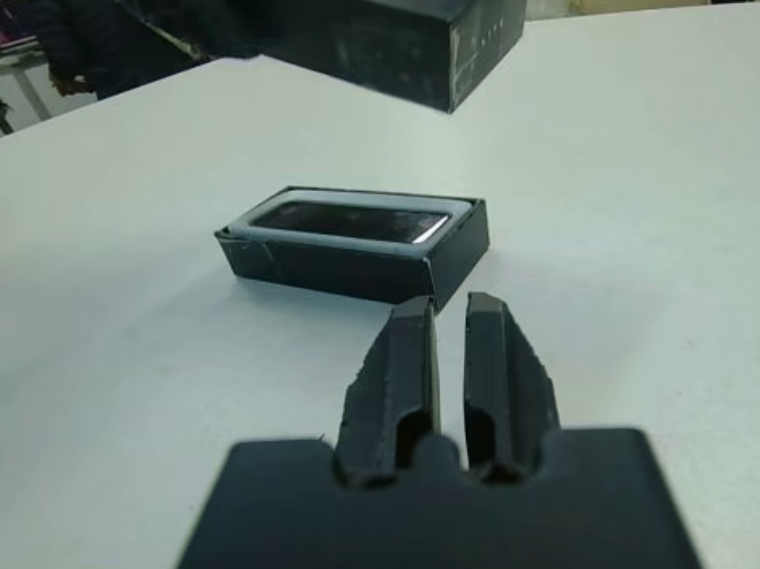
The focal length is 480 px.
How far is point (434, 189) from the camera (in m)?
0.263
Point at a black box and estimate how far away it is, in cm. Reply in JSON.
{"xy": [385, 277], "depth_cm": 17.6}
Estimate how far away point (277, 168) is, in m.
0.335
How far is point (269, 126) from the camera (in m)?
0.428
